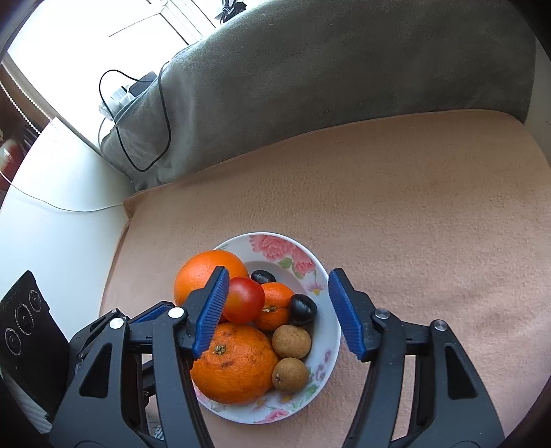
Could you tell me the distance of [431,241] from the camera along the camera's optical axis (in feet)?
0.462

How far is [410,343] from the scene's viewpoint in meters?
0.060

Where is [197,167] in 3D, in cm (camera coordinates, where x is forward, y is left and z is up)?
(34.5, 13.7, 8.8)

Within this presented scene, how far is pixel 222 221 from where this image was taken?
0.284m

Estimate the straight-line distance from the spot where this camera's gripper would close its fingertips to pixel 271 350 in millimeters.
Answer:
61

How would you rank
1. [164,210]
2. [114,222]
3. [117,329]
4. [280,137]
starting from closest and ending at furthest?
[117,329]
[280,137]
[164,210]
[114,222]

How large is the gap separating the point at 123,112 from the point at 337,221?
1.239ft

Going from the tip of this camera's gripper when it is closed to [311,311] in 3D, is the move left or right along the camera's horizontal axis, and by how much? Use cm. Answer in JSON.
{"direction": "right", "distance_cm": 2.3}

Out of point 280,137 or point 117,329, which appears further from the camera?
point 280,137

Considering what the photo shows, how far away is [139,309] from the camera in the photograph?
0.293 m

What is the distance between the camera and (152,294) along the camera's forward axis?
0.295 metres

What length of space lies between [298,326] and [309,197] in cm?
13.6

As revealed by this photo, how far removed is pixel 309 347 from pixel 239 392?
60 mm

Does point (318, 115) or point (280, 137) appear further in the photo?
point (280, 137)

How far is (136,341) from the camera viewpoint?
59 mm

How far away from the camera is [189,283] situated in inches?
5.81

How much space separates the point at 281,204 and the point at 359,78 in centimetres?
16.9

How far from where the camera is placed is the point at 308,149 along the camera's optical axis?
0.837 ft

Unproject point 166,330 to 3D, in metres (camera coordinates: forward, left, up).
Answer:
(0.062, 0.040, -0.041)

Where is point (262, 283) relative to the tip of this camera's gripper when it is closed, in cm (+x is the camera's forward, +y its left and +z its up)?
(5.6, 1.4, -2.2)

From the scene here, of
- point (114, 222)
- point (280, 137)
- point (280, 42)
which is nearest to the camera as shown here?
point (280, 42)

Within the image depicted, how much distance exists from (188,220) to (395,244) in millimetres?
304

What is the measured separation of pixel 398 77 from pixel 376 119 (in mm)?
66

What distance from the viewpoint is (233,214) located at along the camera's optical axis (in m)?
0.280

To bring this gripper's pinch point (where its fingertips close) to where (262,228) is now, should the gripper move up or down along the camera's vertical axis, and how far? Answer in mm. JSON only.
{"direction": "up", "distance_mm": 25}

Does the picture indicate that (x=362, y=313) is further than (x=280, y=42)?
No

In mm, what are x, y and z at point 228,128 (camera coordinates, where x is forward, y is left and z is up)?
(256, 63, 118)
